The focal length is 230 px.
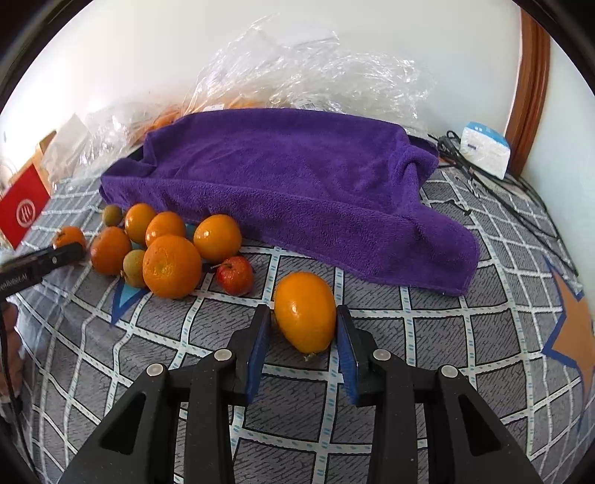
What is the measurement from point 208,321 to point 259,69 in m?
0.418

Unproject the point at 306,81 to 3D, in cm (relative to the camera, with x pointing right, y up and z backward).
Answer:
(0.6, 29.0, -30.9)

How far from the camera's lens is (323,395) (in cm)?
9.5

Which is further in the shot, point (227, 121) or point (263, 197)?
point (227, 121)

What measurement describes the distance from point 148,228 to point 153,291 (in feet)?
0.169

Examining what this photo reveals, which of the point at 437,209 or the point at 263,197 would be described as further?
the point at 437,209

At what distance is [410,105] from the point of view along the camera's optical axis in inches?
11.46

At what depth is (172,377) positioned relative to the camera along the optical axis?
0.063 meters

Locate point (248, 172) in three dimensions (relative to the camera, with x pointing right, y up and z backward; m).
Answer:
(-0.053, 0.080, -0.215)

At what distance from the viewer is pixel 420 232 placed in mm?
121

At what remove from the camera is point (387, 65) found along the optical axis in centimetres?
24.0

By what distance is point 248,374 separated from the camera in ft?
0.222

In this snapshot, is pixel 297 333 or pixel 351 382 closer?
pixel 351 382

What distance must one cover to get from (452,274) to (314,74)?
0.370 meters

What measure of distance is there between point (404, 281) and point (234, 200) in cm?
12.0

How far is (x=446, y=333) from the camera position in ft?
0.363

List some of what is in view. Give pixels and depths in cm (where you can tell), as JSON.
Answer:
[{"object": "small red fruit", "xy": [235, 275], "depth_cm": 12.5}, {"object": "white box", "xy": [485, 149], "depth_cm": 24.2}, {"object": "red box", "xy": [22, 212]}, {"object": "oval orange fruit", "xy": [306, 311], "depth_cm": 10.3}, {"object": "purple towel", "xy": [298, 182], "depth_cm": 19.9}]

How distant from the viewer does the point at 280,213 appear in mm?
140
